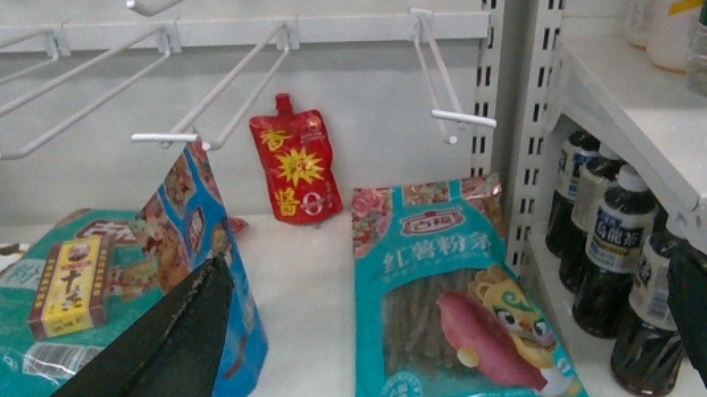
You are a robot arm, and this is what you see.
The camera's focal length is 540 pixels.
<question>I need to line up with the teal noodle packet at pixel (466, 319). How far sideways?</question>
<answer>Right: 5.9 centimeters.</answer>
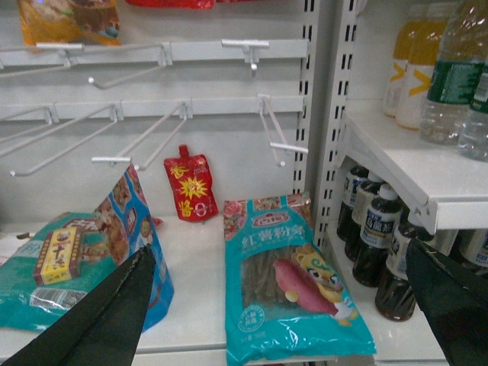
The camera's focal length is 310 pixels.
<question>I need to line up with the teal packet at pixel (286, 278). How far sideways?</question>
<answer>Right: 5.1 centimeters.</answer>
